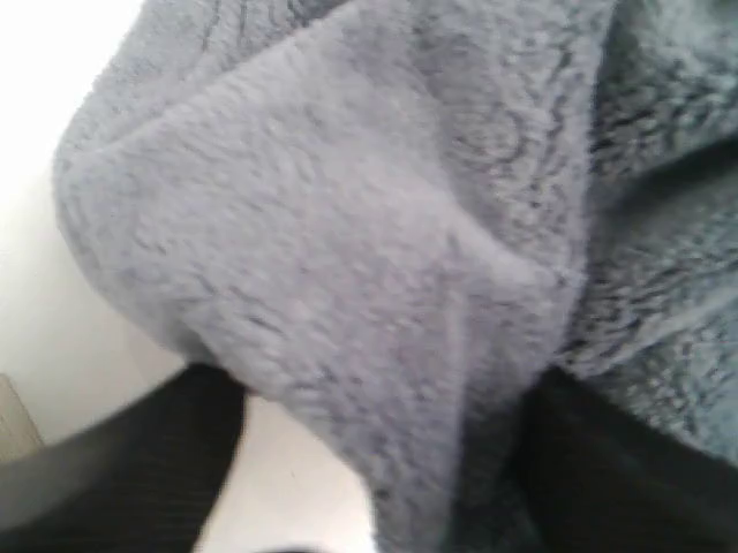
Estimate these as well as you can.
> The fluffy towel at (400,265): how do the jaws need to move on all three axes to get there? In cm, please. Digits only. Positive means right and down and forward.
0.4, -3.8, -1.1
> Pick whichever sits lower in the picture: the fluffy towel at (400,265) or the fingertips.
the fingertips
